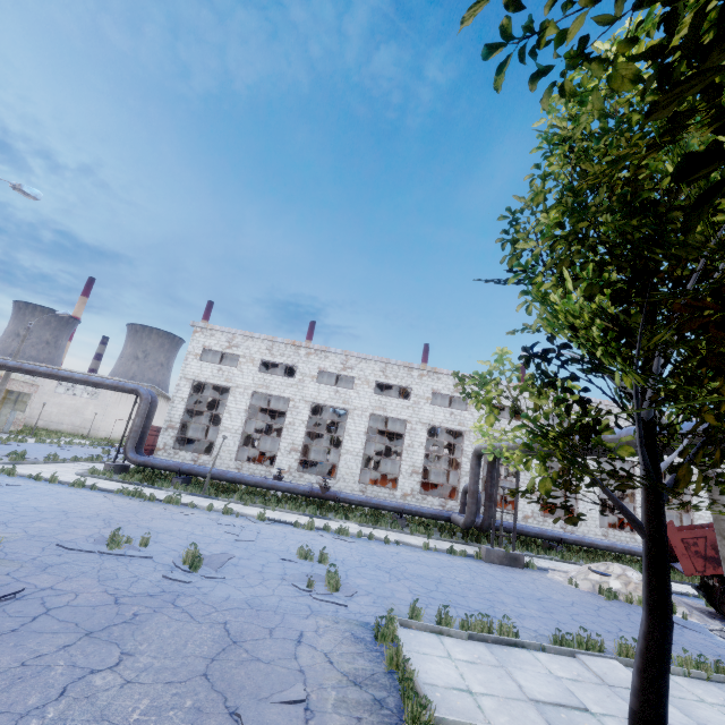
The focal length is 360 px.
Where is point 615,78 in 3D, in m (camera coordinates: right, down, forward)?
(1.76, -1.97, 2.52)

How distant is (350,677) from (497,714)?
223 cm

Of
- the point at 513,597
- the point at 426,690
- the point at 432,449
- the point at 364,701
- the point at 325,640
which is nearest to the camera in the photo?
the point at 364,701

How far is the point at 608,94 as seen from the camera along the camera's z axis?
3752mm

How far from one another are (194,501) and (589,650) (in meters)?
16.4

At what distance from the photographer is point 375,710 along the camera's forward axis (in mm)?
4965

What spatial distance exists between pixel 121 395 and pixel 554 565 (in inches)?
2076

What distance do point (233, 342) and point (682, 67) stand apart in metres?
28.4

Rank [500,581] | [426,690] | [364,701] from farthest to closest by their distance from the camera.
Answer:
[500,581] > [426,690] > [364,701]

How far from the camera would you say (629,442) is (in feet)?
31.3

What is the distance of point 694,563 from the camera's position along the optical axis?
524 inches

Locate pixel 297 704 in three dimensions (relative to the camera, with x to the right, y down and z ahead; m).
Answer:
(-0.87, 4.54, 4.82)

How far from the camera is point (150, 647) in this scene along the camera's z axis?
545 cm

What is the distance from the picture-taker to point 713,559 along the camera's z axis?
13086 millimetres

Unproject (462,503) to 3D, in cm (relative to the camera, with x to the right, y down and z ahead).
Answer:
(638, 898, 2308)

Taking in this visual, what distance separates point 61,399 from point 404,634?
55.3 m

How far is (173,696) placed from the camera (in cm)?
455

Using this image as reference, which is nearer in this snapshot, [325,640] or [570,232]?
[570,232]

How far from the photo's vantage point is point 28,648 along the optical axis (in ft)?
16.2

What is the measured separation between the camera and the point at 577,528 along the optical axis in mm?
26438

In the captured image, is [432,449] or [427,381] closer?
[427,381]

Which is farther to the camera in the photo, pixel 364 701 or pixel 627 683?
pixel 627 683

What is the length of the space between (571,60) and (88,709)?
766cm
